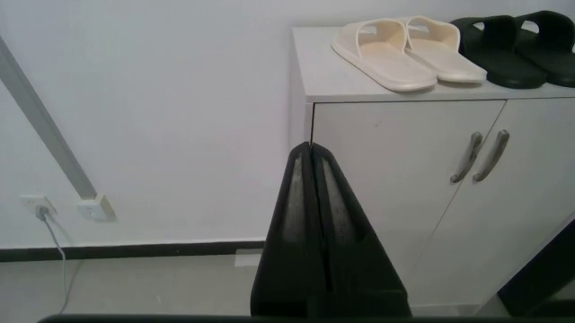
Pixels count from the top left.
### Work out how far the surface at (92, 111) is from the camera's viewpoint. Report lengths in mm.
712mm

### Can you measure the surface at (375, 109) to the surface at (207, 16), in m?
0.421m

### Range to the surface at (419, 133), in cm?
43.2cm

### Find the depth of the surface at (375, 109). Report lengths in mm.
398mm

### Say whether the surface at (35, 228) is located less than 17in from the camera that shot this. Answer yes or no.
no

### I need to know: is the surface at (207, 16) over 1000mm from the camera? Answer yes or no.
no

